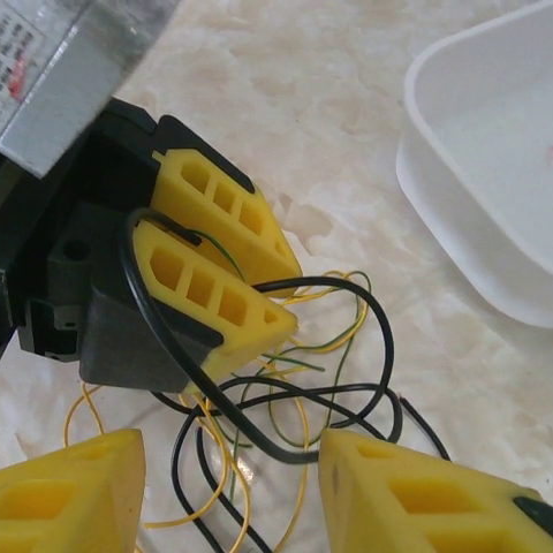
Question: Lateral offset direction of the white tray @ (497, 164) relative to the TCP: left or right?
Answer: right

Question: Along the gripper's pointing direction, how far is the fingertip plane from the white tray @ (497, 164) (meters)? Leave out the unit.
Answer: 0.21

